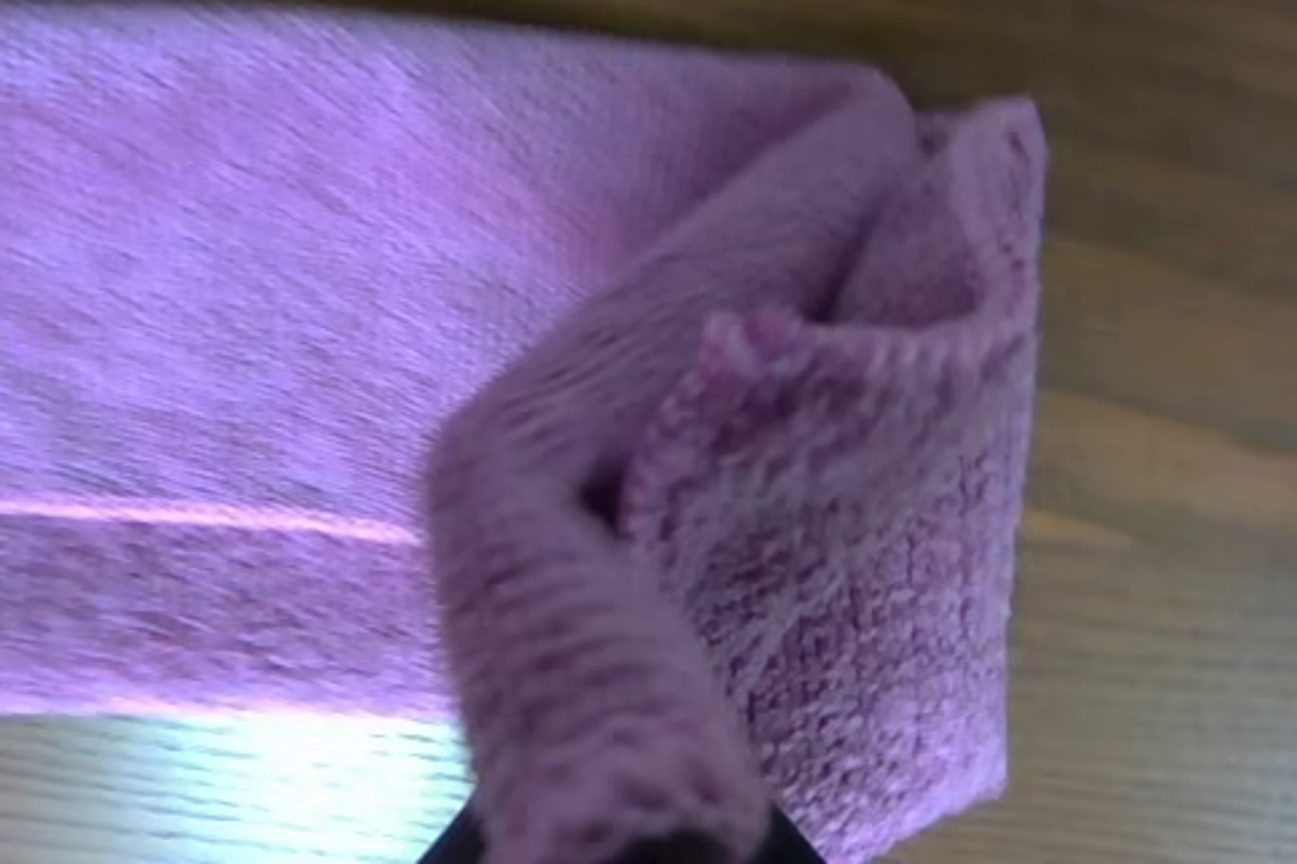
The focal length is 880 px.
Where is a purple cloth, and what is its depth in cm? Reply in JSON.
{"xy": [187, 243], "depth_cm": 13.1}
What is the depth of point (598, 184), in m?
0.129
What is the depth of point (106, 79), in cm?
12.6
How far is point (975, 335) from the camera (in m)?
0.092
